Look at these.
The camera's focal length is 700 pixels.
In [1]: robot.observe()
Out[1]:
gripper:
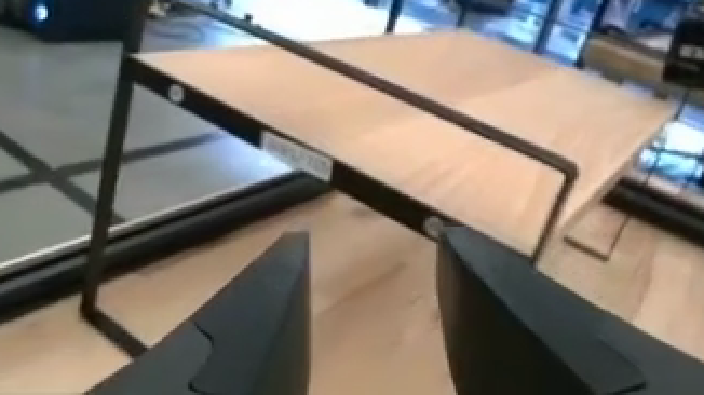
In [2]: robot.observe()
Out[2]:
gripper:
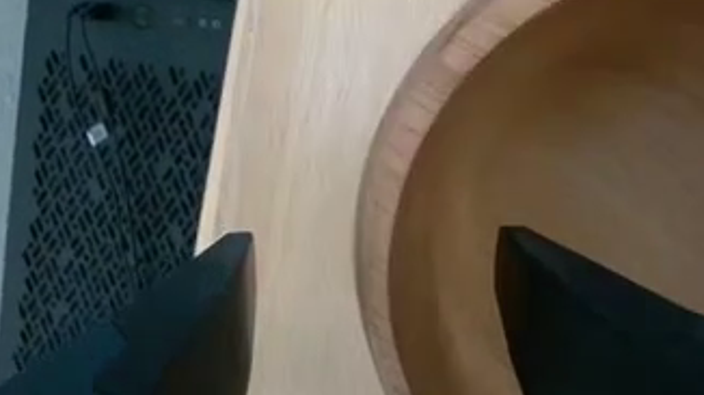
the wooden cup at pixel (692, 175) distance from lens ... 6 inches.
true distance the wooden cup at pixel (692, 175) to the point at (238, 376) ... 4 inches.
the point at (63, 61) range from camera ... 22 inches.
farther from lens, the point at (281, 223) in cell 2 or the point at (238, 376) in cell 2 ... The point at (281, 223) in cell 2.
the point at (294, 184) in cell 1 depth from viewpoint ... 22 inches.
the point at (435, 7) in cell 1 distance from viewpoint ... 181 inches.
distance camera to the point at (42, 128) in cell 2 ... 22 inches.
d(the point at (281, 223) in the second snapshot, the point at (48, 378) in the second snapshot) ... 4 inches.
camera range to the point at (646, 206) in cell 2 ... 6 inches.
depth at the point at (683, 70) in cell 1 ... 25 inches.
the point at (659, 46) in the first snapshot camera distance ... 84 inches.
